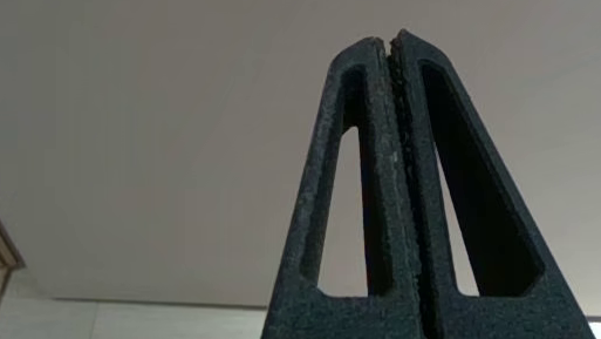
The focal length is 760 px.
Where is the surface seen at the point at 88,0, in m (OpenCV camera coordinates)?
(-0.183, -0.147, 0.659)

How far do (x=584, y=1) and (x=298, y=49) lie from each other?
0.243 metres

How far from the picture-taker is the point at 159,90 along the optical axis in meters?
0.726

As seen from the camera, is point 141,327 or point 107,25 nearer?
point 107,25

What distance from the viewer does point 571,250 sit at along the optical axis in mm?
823

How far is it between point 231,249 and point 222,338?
12.8 cm

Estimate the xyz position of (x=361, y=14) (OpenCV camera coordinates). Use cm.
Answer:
(5.3, -13.0, 63.5)

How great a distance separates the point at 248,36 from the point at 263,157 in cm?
15.2

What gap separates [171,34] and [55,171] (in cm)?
24.7

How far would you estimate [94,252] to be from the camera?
93.3cm

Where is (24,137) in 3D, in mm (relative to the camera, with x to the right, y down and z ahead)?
(-283, -33, 796)

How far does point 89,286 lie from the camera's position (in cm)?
98.6

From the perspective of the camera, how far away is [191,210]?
2.789 ft

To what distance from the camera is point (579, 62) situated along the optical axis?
2.116ft

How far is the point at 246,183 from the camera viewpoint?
0.806m

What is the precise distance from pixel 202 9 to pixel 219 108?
0.115 meters

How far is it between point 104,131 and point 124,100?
0.171ft

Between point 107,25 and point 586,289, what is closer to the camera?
point 107,25

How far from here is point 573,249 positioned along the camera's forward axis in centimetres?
82.1

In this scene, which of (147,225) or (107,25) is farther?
(147,225)

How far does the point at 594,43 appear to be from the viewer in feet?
2.063
